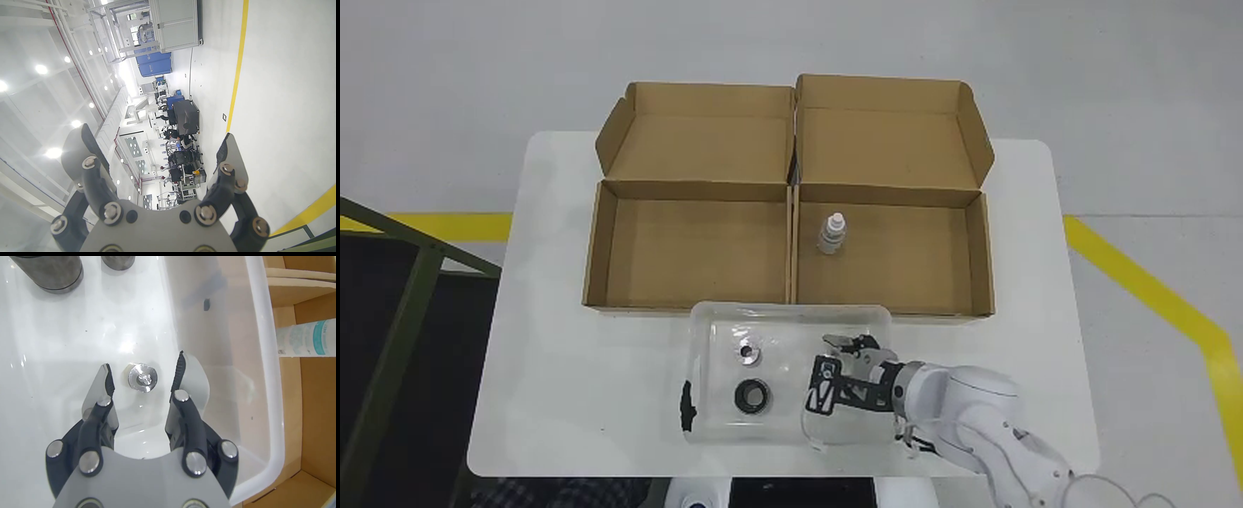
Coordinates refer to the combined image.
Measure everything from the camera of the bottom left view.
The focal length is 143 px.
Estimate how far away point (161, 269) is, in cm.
16.6
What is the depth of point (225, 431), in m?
0.127
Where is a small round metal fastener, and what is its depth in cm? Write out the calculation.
Location: (143, 378)
Endpoints: (129, 372), (156, 382)
Apparent size = sqrt((156 - 129)^2 + (382 - 372)^2) = 29 px
True size: about 2.5 cm
Distance from the camera = focal length * true size / apparent size = 143 * 2.5 / 29 = 12.3 cm
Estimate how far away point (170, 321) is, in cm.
17.1
